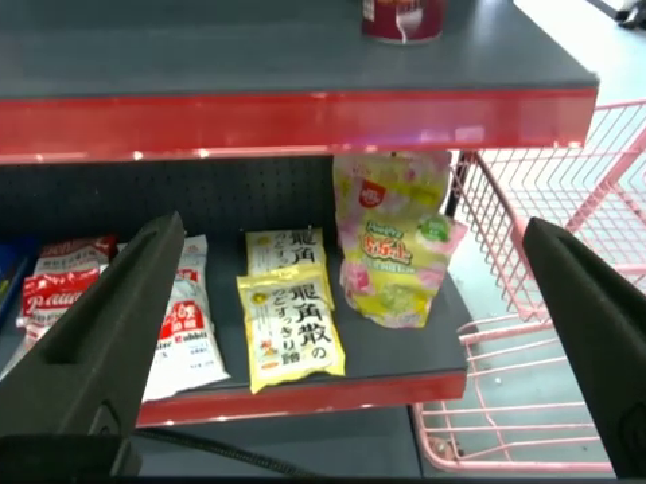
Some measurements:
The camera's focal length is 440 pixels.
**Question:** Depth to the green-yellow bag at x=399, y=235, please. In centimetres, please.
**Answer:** 54 cm.

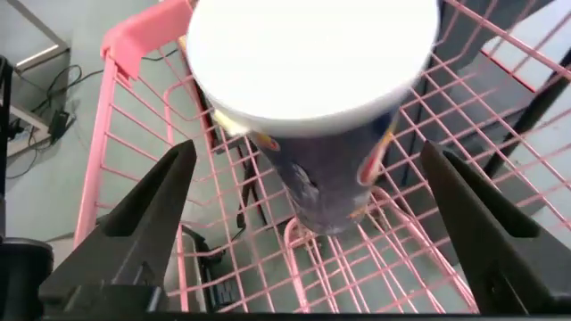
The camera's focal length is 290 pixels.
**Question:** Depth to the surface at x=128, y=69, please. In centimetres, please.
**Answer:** 25 cm.

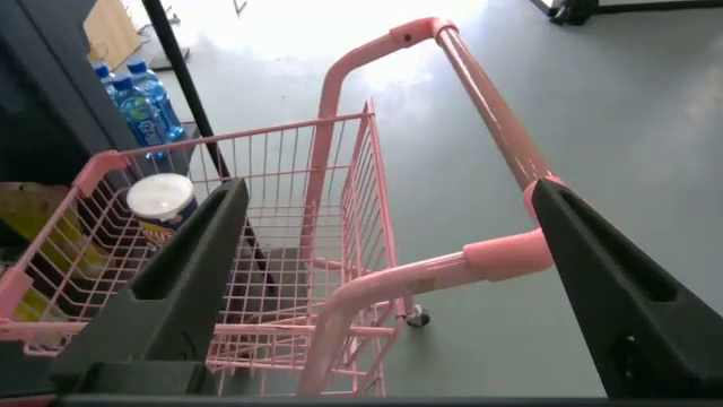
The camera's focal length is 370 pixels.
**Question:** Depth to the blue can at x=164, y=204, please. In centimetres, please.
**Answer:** 40 cm.

